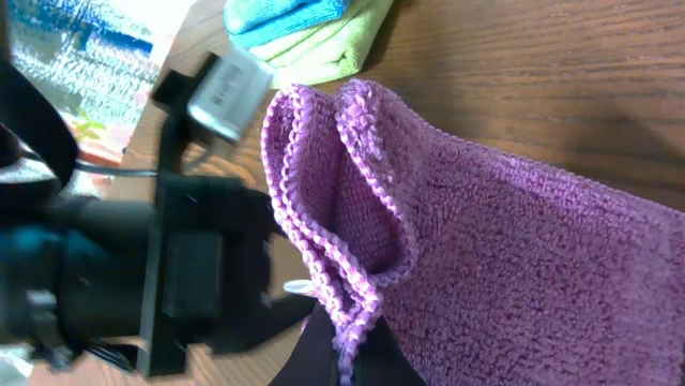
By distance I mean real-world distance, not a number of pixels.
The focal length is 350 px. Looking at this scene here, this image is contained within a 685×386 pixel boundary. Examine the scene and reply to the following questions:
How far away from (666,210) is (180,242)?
0.167 meters

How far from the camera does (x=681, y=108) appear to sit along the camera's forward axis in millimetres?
140

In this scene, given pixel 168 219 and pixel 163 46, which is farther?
pixel 163 46

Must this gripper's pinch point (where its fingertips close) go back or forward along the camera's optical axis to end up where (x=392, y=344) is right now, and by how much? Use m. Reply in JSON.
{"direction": "back", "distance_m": 0.030}

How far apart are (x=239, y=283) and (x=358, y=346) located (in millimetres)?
82

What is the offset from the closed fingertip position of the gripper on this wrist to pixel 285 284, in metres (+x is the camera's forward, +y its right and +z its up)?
(0.160, -0.039, -0.033)

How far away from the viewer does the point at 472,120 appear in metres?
0.201

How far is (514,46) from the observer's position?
20.0 cm

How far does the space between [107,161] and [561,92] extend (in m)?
1.005

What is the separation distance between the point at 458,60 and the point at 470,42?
0.013 m

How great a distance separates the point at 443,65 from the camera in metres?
0.229

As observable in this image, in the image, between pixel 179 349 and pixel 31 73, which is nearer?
pixel 179 349

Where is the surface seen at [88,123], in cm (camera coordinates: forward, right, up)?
(86.1, -62.8, 16.9)

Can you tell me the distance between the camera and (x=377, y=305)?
0.072 metres

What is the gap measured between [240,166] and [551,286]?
0.306 metres

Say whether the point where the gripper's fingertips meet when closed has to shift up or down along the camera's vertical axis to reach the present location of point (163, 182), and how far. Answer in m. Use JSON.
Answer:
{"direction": "up", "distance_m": 0.038}

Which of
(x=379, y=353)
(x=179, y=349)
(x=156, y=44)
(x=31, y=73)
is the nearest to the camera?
(x=379, y=353)

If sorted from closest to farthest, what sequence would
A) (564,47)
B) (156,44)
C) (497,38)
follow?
1. (564,47)
2. (497,38)
3. (156,44)

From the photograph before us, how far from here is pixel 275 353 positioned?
24.4 cm

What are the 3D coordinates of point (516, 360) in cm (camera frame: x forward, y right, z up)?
(11.5, 5.9, -5.6)

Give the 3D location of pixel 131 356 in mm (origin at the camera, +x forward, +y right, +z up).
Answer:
(165, -100, -79)

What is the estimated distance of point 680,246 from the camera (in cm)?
11.5

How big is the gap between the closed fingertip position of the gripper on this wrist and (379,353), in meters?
0.034

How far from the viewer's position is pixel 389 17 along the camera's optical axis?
0.926 ft

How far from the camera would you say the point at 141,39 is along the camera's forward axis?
0.902 m

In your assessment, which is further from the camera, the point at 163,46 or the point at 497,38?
the point at 163,46

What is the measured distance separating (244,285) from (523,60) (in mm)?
187
